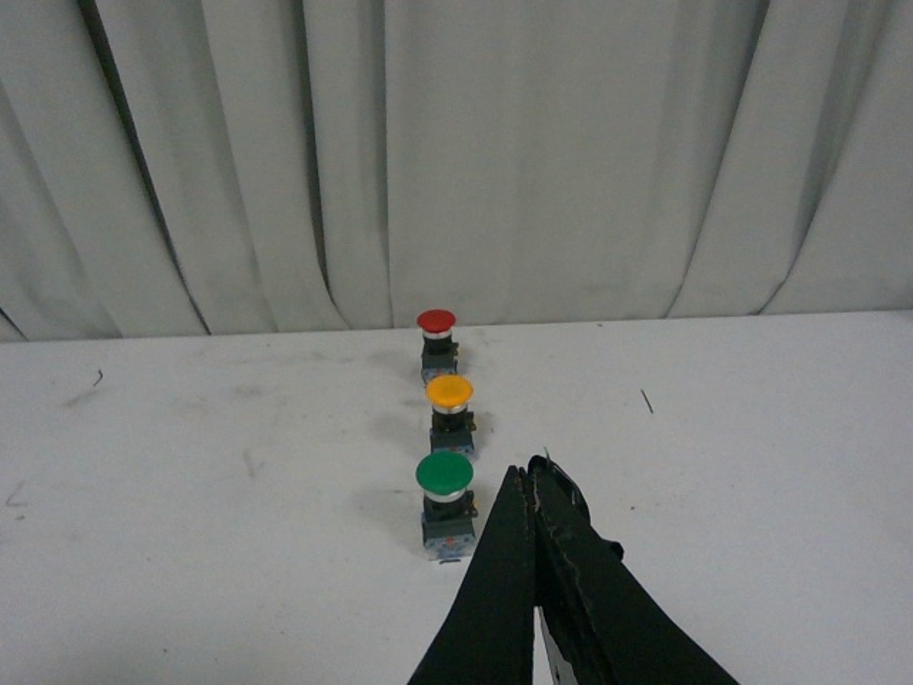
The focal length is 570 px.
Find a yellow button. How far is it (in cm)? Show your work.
Location: (448, 391)
Edges: (427, 392), (472, 392)
Size in the image = 472 − 427 = 45 px
True size ≈ 3.7 cm
Distance = focal length × true size ÷ size in the image = 570 × 3.7 ÷ 45 = 46.9 cm
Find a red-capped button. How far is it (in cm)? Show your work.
Location: (435, 320)
Edges: (417, 321), (454, 321)
Size in the image = 454 − 417 = 37 px
True size ≈ 3.6 cm
Distance = focal length × true size ÷ size in the image = 570 × 3.6 ÷ 37 = 55.5 cm
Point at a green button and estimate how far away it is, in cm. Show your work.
Location: (445, 471)
Edges: (417, 473), (472, 473)
Size in the image = 472 − 417 = 55 px
True size ≈ 3.7 cm
Distance = focal length × true size ÷ size in the image = 570 × 3.7 ÷ 55 = 38.3 cm
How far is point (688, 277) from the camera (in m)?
0.649
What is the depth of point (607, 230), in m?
0.613
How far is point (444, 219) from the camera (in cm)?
59.9
